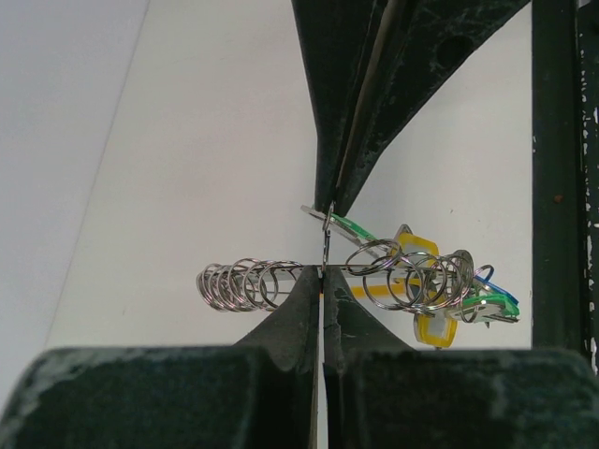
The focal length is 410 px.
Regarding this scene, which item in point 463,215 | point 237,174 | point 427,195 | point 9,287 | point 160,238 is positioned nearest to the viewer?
point 463,215

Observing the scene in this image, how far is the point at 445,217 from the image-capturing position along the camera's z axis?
0.375 m

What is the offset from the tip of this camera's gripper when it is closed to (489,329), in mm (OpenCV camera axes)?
(150, 70, 176)

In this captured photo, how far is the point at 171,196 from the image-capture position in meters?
0.612

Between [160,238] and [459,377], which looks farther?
[160,238]

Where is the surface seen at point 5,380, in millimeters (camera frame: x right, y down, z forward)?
(-440, 234, 631)

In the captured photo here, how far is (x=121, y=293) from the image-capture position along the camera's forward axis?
24.00 inches

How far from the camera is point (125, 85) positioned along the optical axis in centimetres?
79.3

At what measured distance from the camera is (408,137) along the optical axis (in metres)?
0.423

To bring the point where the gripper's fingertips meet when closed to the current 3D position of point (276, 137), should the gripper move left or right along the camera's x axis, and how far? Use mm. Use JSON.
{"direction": "left", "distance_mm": 38}

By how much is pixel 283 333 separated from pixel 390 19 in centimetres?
7.2

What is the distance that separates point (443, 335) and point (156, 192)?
0.541 m

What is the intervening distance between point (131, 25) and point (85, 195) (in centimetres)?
35.1

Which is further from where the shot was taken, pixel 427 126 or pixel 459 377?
pixel 427 126

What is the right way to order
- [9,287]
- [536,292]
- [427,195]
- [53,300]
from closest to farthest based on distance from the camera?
[536,292], [427,195], [9,287], [53,300]

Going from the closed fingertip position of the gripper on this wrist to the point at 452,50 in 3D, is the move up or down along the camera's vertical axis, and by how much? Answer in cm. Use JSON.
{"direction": "up", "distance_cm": 5.8}

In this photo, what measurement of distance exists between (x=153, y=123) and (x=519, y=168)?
578 mm

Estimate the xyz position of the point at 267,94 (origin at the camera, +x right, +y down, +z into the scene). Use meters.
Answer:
(-0.044, -0.180, 0.567)

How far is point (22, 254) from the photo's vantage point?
0.652 metres

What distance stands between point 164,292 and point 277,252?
0.621ft

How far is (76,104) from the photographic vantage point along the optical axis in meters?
0.724

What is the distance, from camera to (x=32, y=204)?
0.665 m

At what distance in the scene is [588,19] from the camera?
1.154 feet

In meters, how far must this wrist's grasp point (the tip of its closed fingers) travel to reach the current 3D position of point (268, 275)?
0.034

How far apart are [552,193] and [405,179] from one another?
0.443 feet

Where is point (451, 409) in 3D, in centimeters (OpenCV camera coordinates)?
(1.2, 1.4, 3.0)

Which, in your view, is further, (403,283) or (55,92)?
(55,92)
